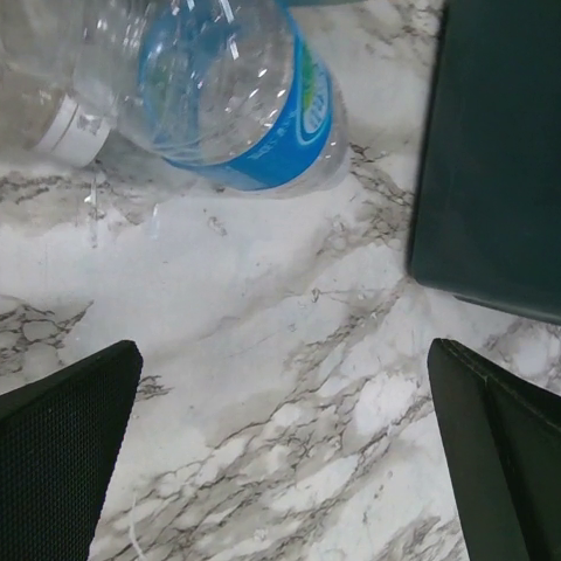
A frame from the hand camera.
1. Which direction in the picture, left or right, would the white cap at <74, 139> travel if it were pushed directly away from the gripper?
Left
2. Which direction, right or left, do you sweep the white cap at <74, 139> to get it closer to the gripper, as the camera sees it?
Right
